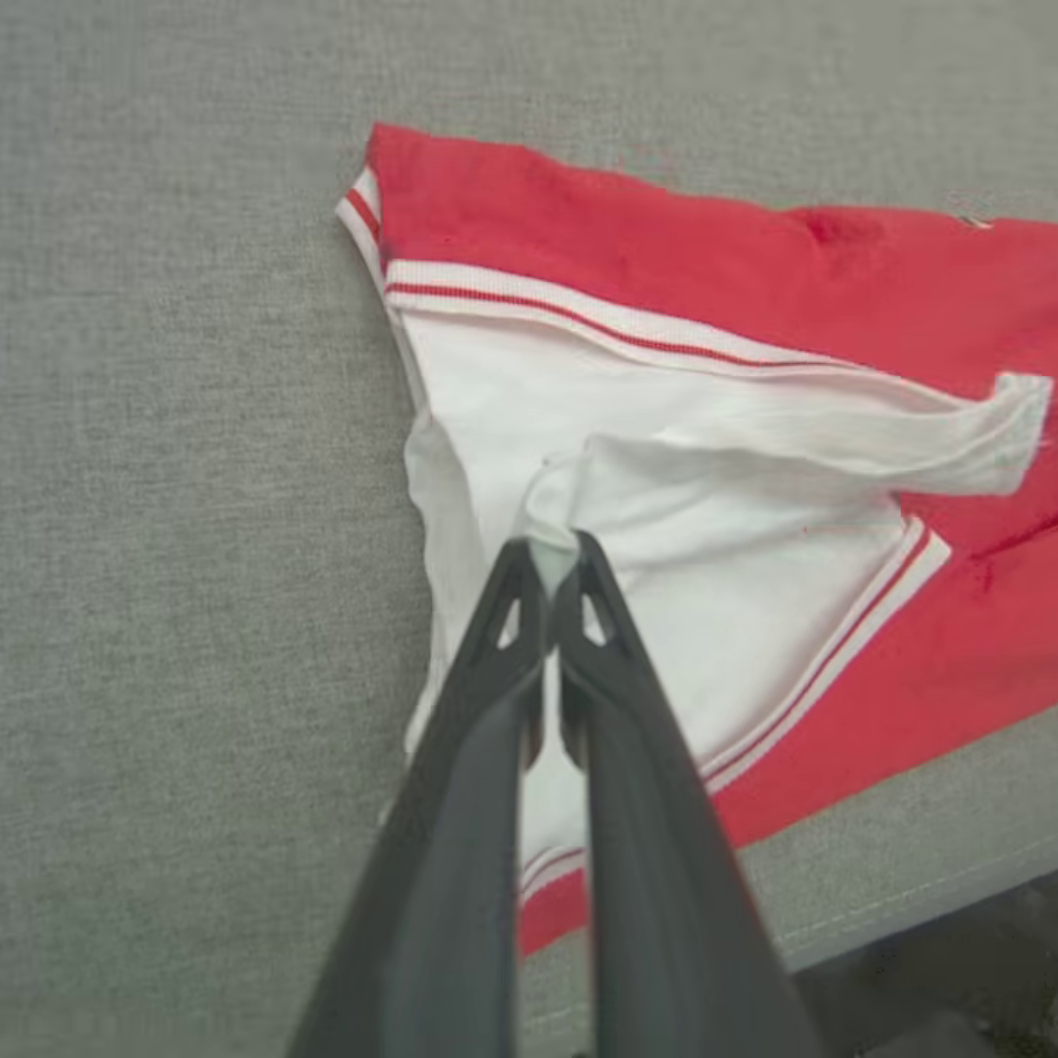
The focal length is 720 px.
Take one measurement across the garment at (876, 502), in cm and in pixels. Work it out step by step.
True size ≈ 18.4 cm
Opposite edges: (847, 793), (907, 211)
Size in pixels = √((907 - 847)² + (793 - 211)²) = 585 px
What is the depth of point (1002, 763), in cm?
21.2
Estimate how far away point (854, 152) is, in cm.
24.8
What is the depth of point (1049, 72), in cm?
31.1
